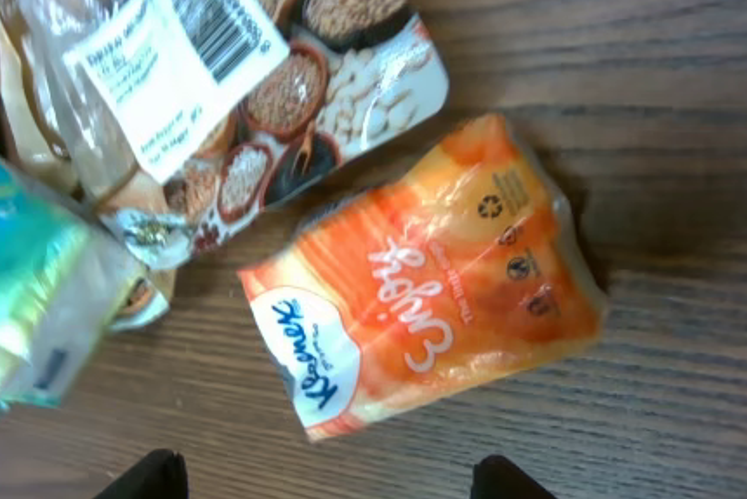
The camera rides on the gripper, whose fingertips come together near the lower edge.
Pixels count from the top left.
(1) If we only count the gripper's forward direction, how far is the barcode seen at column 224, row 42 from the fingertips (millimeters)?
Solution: 53mm
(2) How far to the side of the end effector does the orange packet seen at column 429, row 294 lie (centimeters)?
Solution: 2.0cm to the right
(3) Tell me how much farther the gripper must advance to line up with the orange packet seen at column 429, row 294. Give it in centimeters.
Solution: 3.4cm
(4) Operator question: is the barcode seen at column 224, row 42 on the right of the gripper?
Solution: no
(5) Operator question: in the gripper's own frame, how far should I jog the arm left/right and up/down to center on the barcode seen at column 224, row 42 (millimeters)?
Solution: 23mm to the left and 66mm up
